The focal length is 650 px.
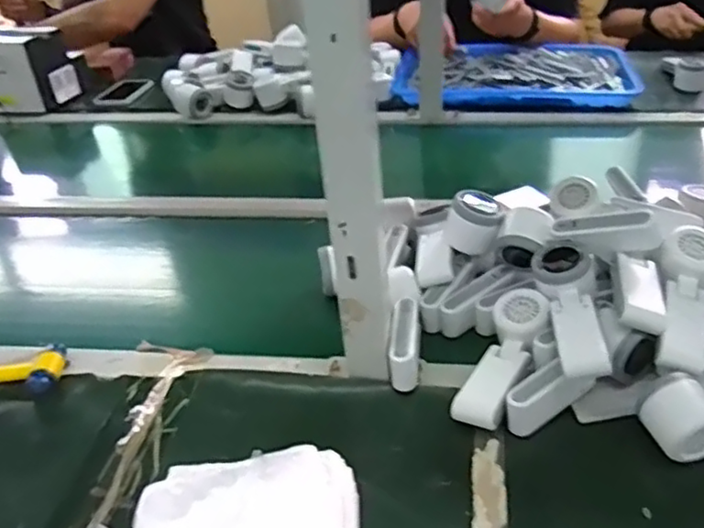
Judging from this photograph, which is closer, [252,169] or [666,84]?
[666,84]

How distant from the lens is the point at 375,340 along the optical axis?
24.80 inches

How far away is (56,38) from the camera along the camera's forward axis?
1.37m

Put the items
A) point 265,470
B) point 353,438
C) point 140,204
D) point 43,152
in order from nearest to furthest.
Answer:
point 265,470 < point 353,438 < point 140,204 < point 43,152

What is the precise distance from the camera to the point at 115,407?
25.63 inches

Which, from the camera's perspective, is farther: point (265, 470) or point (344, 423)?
point (344, 423)

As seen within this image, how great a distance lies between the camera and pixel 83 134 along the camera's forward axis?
1.43 metres

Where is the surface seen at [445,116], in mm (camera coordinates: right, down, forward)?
(173, -270, 1177)

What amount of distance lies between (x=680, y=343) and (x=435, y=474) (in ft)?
0.81

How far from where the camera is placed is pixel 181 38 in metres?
1.89

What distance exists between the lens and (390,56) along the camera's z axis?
4.469 ft

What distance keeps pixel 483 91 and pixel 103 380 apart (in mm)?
858

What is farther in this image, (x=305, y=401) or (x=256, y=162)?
(x=256, y=162)

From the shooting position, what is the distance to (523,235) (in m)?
0.68

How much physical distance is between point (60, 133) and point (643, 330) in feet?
4.12

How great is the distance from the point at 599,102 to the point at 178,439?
970 millimetres

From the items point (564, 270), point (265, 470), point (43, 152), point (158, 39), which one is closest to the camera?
point (265, 470)

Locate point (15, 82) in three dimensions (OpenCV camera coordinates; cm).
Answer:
(-65.8, -35.7, 131.7)

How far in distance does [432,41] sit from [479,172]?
453 mm

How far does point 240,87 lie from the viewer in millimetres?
1267

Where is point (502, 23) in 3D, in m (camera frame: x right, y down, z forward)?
(0.299, -0.477, 1.261)

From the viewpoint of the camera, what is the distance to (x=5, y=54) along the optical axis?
1.29m

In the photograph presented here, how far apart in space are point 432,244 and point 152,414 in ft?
1.15
